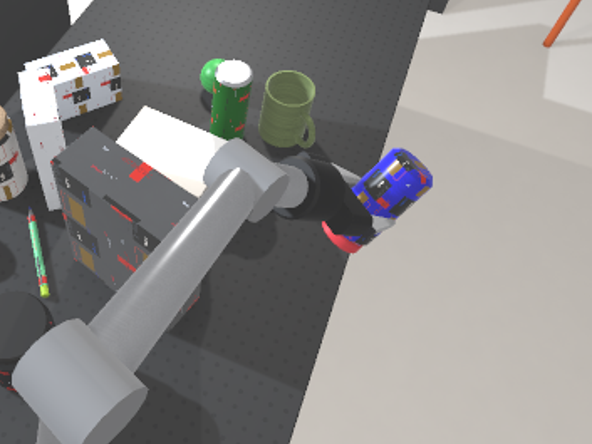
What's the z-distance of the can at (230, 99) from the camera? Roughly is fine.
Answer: Approx. 85cm
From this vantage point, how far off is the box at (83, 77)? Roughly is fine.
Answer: Approx. 87cm
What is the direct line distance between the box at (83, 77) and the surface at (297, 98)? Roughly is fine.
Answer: Approx. 32cm
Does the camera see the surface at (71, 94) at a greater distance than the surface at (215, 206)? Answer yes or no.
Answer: Yes
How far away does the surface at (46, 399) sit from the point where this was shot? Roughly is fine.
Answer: Approx. 33cm
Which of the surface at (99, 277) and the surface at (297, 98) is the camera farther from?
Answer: The surface at (297, 98)
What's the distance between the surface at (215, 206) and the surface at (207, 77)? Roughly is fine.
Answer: Approx. 52cm
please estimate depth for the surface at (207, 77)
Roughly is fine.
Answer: Approx. 95cm
